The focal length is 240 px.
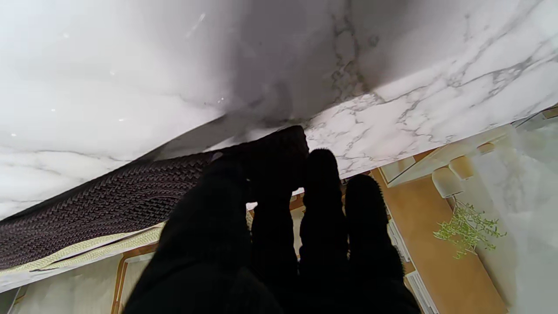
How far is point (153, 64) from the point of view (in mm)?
82

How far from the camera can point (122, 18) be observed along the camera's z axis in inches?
2.56

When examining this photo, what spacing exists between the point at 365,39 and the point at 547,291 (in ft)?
2.621

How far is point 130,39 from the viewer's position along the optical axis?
0.072m

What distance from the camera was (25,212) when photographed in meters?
0.163

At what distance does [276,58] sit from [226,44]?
0.071 ft

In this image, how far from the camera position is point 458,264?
22.30 inches

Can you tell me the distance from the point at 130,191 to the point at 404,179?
26.01 inches

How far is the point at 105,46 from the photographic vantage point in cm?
7.1

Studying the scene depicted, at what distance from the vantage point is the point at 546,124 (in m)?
0.622

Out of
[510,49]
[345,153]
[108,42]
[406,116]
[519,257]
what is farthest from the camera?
[519,257]

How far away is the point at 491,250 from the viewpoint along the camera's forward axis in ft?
1.882

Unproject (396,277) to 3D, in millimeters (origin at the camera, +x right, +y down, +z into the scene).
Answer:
(52, 47, 100)

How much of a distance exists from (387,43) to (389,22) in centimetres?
1.3

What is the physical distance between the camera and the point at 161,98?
0.099 m

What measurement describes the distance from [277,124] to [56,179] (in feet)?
0.439

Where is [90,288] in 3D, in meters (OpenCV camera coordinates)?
(-0.483, 0.320, 0.619)

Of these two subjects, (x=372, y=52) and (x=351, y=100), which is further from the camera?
(x=351, y=100)

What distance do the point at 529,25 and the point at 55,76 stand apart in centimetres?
21.5

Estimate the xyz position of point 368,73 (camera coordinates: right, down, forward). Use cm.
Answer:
(5.0, -4.9, 12.4)

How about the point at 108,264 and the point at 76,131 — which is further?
the point at 108,264

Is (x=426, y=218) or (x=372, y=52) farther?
(x=426, y=218)

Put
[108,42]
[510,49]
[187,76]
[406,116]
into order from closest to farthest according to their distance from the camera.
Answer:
[108,42] < [187,76] < [510,49] < [406,116]
